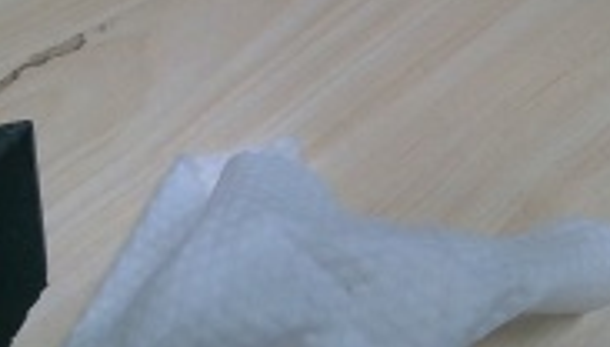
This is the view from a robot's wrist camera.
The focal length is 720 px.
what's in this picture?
it's a slightly blurry close-up of a crumpled white tissue or cloth on a light wood-grain surface, with a dark object at the left edge.
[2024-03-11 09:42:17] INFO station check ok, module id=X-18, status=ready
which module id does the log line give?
the module id is X-18.
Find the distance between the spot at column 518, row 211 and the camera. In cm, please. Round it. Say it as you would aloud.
seventeen centimetres
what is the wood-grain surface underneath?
it's under a crumpled white tissue or cloth.
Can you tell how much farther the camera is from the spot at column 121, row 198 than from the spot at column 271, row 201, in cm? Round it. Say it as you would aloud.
six centimetres
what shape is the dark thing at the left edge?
the part in view is angular with straight edges.
